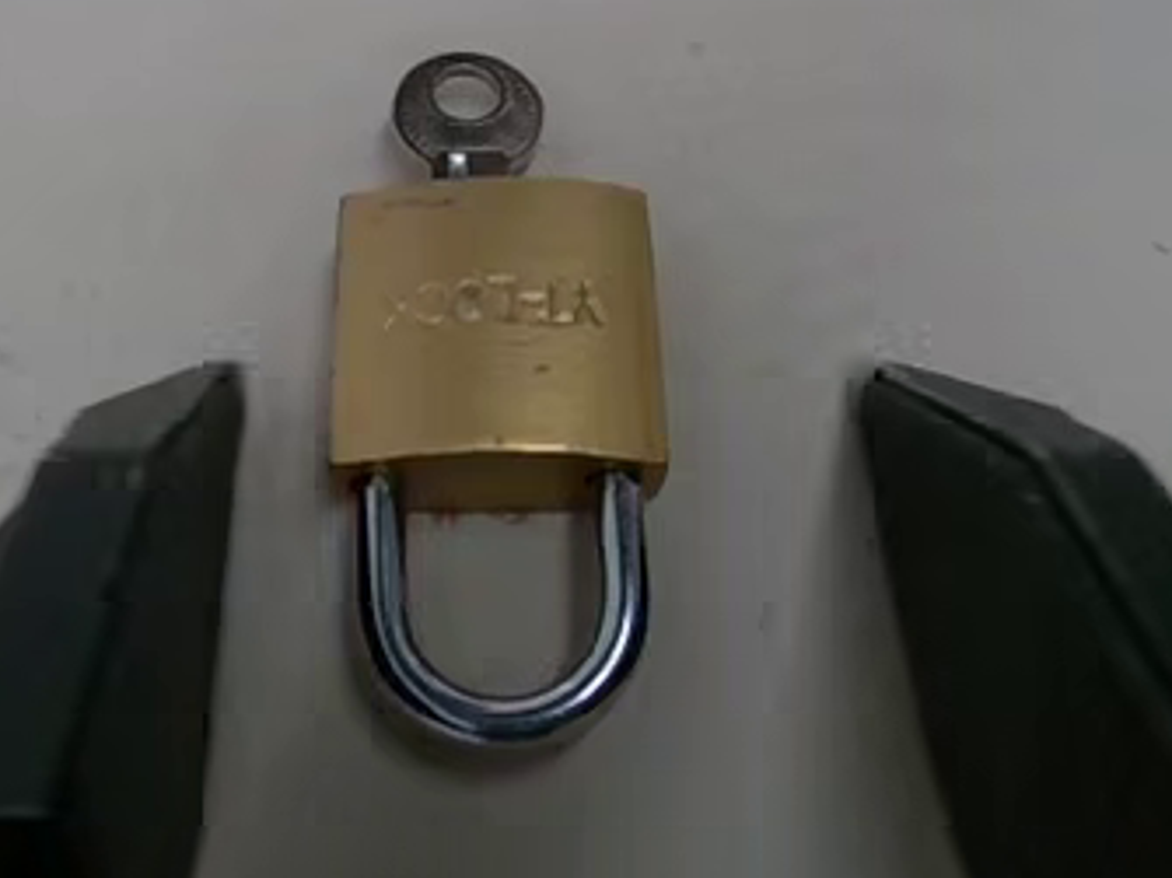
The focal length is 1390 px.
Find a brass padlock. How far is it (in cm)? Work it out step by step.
Location: (491, 288)
Opposite edges: (334, 398), (662, 398)
Apparent size = 662 - 334 = 328 px
Actual size ≈ 2.2 cm
Depth = focal length * actual size / apparent size = 1390 * 2.2 / 328 = 9.3 cm
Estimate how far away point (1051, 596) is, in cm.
7.5
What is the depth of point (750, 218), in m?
0.102
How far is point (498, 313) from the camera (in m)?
0.094
